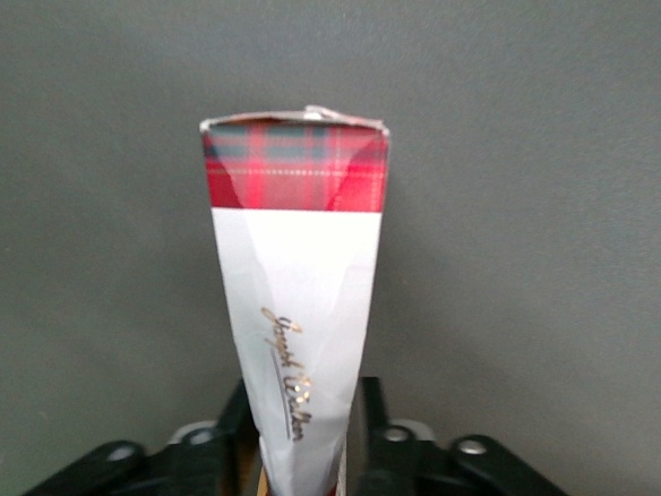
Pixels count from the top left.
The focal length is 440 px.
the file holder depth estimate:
Not visible
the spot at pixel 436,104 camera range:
17.6 centimetres
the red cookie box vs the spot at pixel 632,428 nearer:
The red cookie box
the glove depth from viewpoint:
No glove visible
